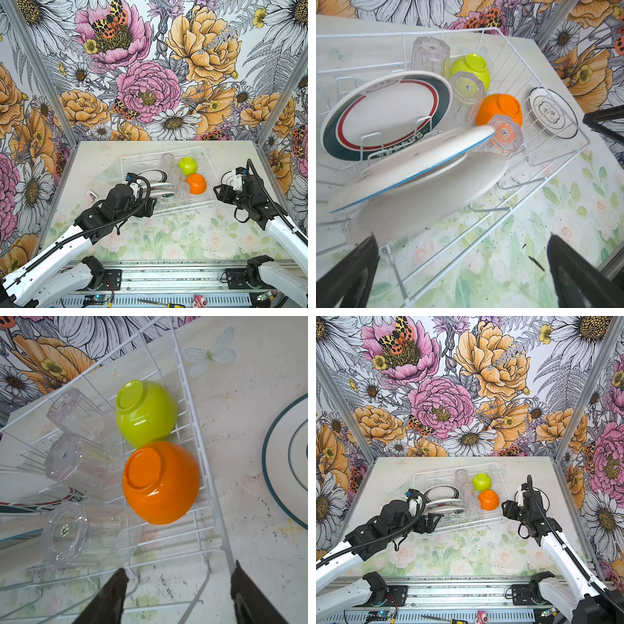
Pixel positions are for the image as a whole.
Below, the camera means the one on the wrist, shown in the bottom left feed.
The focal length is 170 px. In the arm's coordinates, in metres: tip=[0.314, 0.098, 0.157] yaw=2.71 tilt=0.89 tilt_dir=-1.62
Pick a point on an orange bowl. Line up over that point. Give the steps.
Orange bowl: pixel (161, 482)
Where the gripper would land: (224, 557)
Gap right in the picture ≈ -0.054 m
Gap up in the picture ≈ 0.080 m
Picture right, in the arm's axes = (cos(yaw), sin(yaw)) = (cos(2.71), sin(2.71)) = (-0.908, 0.418)
Picture up, in the arm's axes = (-sin(yaw), cos(yaw)) = (-0.418, -0.908)
Move = gap right · picture right + gap up · picture up = -0.054 · (-0.908, 0.418) + 0.080 · (-0.418, -0.908) = (0.016, -0.095) m
Goal = tip + move = (0.314, 0.098) + (0.016, -0.095) = (0.330, 0.003) m
Length of the move = √(0.016² + (-0.095)²) = 0.096 m
Already lined up (within 0.02 m)? 0.096 ≥ 0.02, so no
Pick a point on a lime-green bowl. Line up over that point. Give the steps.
Lime-green bowl: pixel (146, 411)
Where the gripper would land: (224, 557)
Gap right in the picture ≈ -0.084 m
Gap up in the picture ≈ 0.188 m
Picture right, in the arm's axes = (cos(yaw), sin(yaw)) = (cos(2.71), sin(2.71)) = (-0.908, 0.418)
Picture up, in the arm's axes = (-sin(yaw), cos(yaw)) = (-0.418, -0.908)
Move = gap right · picture right + gap up · picture up = -0.084 · (-0.908, 0.418) + 0.188 · (-0.418, -0.908) = (-0.002, -0.206) m
Goal = tip + move = (0.314, 0.098) + (-0.002, -0.206) = (0.312, -0.108) m
Length of the move = √((-0.002)² + (-0.206)²) = 0.206 m
Already lined up (within 0.02 m)? 0.206 ≥ 0.02, so no
